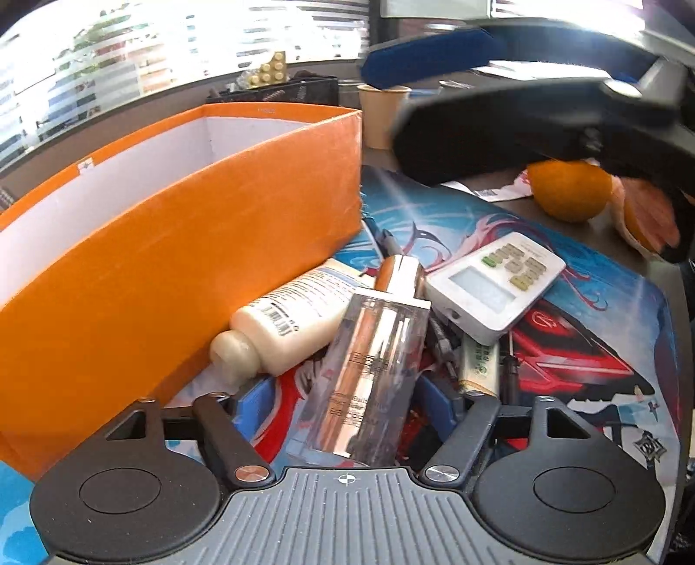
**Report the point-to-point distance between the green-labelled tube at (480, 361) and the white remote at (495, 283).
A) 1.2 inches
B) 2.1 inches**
B

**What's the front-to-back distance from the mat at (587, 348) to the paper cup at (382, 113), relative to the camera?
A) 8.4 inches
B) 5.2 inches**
A

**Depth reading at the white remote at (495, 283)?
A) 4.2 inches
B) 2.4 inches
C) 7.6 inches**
C

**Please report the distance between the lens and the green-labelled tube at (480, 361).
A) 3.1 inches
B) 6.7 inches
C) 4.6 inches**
B

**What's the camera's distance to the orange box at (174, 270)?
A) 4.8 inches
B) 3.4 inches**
A

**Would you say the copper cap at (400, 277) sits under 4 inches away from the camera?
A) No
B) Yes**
A

